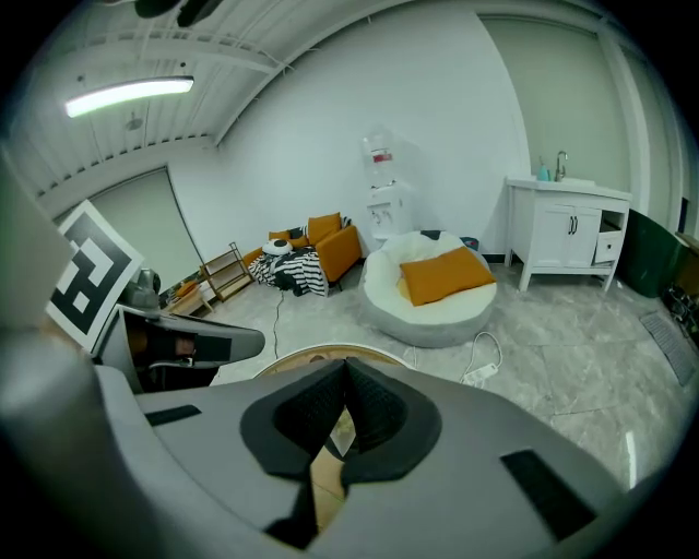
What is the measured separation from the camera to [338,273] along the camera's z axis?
1613 millimetres

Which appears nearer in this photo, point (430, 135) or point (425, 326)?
point (425, 326)

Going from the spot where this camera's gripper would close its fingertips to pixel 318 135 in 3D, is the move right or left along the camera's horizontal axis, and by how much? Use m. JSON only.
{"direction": "left", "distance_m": 0.293}

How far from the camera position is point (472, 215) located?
1207 millimetres

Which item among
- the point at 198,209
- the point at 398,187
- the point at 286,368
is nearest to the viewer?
the point at 286,368

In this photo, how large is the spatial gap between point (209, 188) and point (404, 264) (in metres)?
3.313

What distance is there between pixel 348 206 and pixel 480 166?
4.353 feet

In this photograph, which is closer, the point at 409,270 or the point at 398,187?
the point at 409,270

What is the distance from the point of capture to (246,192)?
2.427 metres

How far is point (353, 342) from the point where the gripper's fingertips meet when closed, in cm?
100.4

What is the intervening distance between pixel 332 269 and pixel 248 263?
1534 millimetres

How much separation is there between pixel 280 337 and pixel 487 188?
2.142m

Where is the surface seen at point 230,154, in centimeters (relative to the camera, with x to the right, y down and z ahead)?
(-201.8, -211.7, 215.6)

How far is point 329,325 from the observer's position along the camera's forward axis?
124.2cm

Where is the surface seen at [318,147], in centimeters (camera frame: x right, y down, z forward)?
(-30.4, -139.8, 154.0)

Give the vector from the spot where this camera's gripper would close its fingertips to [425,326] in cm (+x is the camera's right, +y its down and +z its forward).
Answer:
(42.5, 22.2, 69.3)

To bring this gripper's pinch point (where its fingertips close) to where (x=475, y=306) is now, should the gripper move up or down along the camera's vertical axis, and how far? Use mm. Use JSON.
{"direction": "down", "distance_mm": 117}

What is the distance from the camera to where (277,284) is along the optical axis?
2.076 meters

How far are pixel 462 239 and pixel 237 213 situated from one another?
3.445 meters

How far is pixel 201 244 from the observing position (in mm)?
2215

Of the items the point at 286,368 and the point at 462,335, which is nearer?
the point at 286,368

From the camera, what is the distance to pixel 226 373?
3.373ft

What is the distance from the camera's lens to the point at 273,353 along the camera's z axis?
1.131 meters

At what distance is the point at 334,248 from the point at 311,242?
0.614 meters

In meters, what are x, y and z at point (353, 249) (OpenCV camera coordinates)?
(0.081, -0.285, 1.830)

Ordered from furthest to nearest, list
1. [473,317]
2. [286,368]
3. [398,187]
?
[398,187]
[473,317]
[286,368]

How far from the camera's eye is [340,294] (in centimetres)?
160.6
